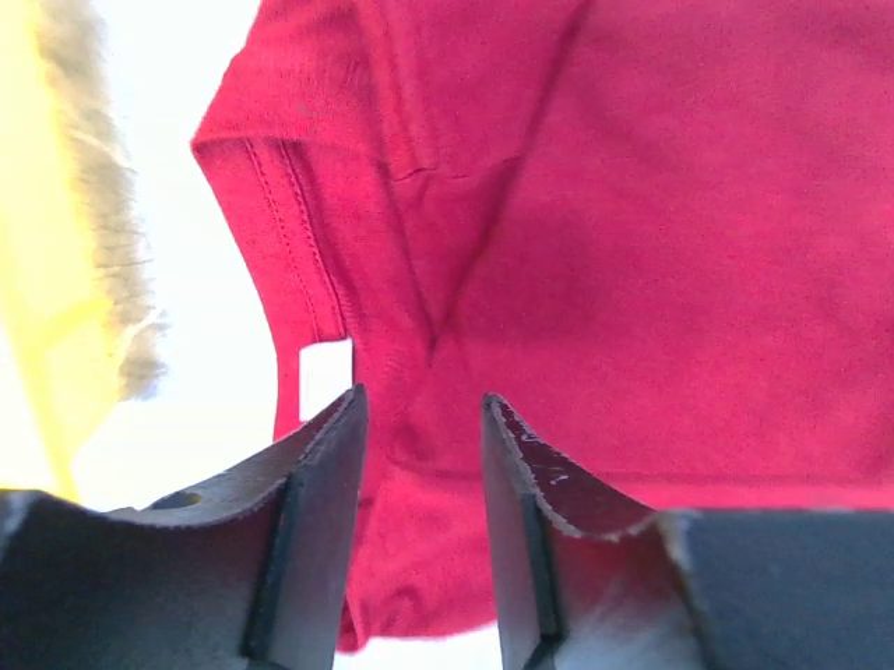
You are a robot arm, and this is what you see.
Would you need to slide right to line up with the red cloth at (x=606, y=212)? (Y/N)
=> Y
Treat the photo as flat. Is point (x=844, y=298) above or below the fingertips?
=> above
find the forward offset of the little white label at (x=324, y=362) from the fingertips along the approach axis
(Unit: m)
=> 0.036 m
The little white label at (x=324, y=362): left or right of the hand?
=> left
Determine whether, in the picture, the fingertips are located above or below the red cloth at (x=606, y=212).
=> below
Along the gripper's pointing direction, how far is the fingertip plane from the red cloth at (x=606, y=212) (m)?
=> 0.064 m
